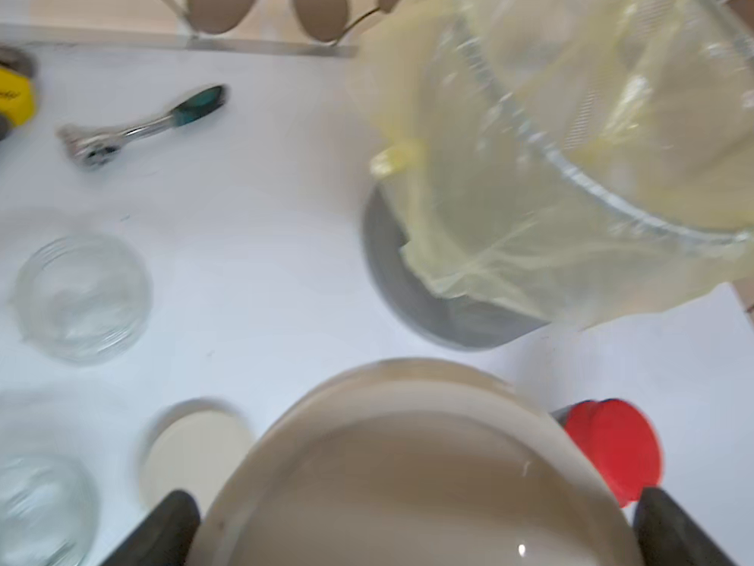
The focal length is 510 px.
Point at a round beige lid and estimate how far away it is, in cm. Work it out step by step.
Pixel: (415, 543)
Edge pixels: (203, 521), (626, 521)
Size in the image = 626 − 203 = 423 px
Actual size ≈ 8.0 cm
Distance from the camera = focal length × actual size ÷ size in the image = 510 × 8.0 ÷ 423 = 9.6 cm
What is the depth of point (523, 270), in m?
0.298
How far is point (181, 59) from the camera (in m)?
0.533
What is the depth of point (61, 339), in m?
0.381
